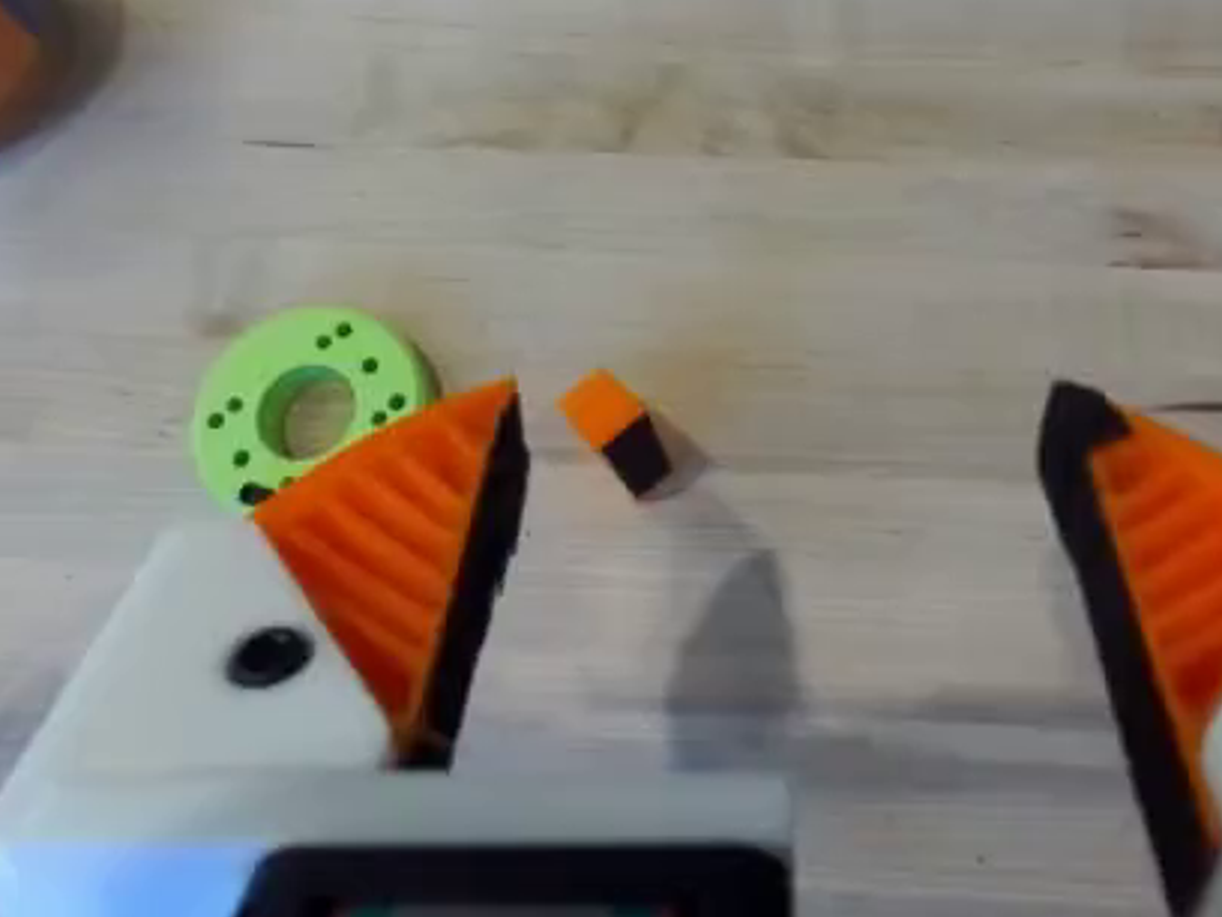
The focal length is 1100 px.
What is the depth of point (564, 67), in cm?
48.3
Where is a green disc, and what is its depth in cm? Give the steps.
Pixel: (315, 346)
Edges: (191, 451), (393, 333)
Size in pixels = √((393 − 191)² + (451 − 333)²) = 234 px
Real size ≈ 8.6 cm
Depth = focal length × real size ÷ size in pixels = 1100 × 8.6 ÷ 234 = 40.4 cm
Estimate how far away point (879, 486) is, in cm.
42.1
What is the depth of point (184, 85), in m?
0.484
